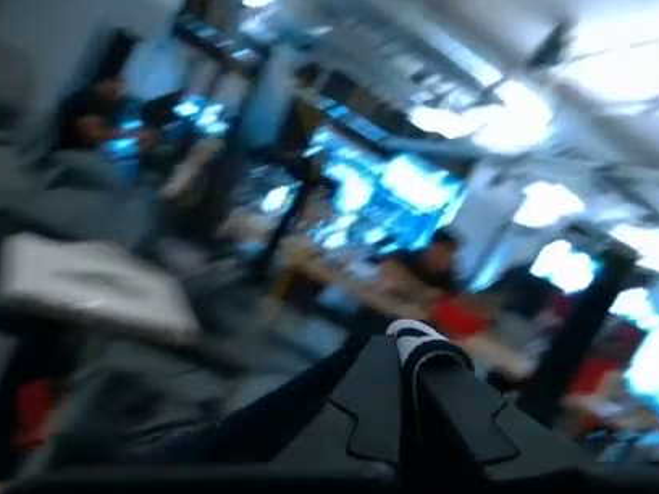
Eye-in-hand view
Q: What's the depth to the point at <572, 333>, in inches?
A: 63.6 in.
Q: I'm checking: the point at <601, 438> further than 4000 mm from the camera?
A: No.
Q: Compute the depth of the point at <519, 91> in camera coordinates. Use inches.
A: 156.8 in.
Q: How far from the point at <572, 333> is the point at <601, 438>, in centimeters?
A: 133.1 cm.
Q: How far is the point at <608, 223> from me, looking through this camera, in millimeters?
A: 4022 mm.
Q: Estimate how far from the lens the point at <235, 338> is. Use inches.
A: 41.5 in.
